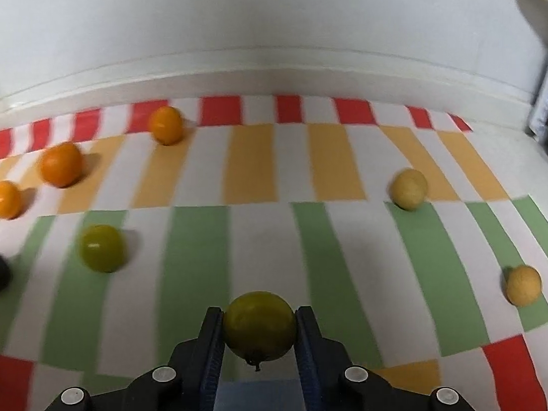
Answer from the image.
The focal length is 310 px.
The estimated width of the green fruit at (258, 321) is 2.5 cm.
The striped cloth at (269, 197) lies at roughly 21.0 cm from the camera.
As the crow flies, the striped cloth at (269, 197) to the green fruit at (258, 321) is 12.6 cm.
